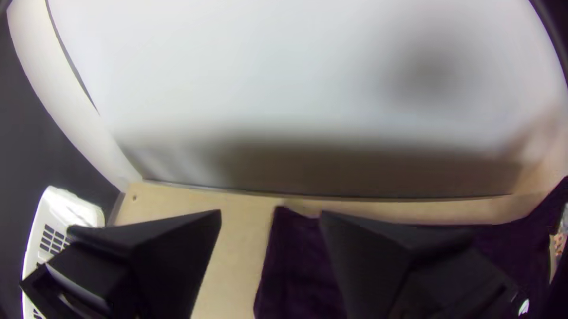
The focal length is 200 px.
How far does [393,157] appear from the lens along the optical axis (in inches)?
16.72

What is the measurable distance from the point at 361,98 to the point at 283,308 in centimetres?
34.0

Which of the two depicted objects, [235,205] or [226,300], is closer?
[226,300]

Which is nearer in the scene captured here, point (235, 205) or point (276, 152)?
point (235, 205)

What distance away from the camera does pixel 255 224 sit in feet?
0.697

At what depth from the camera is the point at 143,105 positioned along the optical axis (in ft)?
1.395

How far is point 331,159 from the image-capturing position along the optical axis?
18.54 inches

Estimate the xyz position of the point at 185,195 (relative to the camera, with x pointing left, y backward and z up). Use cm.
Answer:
(10.8, -24.4, -4.2)

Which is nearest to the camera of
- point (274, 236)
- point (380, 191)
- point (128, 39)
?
point (274, 236)

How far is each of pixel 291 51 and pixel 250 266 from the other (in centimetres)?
29.9

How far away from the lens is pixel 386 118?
34.7 cm

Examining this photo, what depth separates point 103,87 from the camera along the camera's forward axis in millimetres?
385

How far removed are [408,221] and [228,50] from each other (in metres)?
0.357

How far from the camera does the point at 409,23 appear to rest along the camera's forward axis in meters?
0.192

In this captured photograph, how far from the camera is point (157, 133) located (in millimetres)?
508

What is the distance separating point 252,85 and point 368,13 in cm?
23.4

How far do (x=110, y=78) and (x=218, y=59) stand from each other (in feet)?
1.023

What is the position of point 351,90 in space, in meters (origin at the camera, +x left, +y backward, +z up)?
(-0.141, -0.317, 0.127)

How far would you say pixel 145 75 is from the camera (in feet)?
1.154

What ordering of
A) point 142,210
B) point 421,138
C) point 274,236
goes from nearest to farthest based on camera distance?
point 274,236
point 142,210
point 421,138

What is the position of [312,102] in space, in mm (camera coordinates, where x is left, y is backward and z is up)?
(-78, -357, 112)

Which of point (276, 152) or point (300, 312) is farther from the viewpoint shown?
point (276, 152)

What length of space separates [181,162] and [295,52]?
1.589 ft
